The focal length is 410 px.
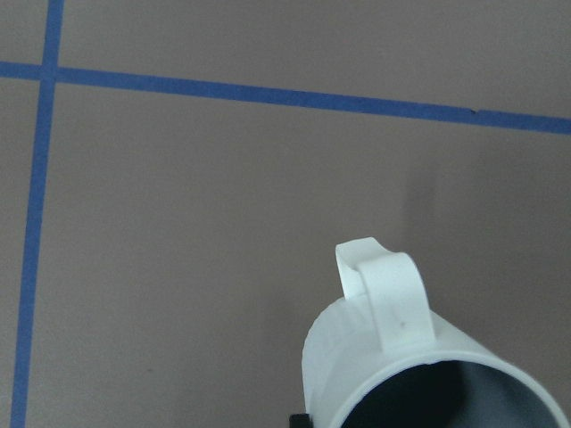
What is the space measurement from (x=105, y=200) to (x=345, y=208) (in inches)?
6.03

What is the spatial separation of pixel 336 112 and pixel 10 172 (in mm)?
213

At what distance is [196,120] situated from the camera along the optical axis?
26.2 cm

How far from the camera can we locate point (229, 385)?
268 mm

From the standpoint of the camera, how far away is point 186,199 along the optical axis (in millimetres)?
264

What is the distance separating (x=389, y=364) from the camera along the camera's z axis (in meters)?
0.128

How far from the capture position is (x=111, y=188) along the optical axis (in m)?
0.265

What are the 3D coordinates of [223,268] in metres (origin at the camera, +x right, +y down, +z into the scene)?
(-0.040, 0.033, 0.265)

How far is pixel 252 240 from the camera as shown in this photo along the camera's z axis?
26.4cm

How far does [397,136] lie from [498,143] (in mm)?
62

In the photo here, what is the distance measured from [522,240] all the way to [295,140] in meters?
0.155

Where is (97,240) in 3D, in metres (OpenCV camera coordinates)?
(-0.121, 0.015, 0.267)

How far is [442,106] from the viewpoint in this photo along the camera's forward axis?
257mm

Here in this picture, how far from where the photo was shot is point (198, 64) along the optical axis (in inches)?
10.27

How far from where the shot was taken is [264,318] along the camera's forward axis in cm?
26.6

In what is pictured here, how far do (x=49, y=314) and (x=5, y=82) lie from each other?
0.152 m

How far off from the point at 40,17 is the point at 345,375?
28.1cm

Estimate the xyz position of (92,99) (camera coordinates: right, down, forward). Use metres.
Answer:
(-0.123, -0.074, 0.264)
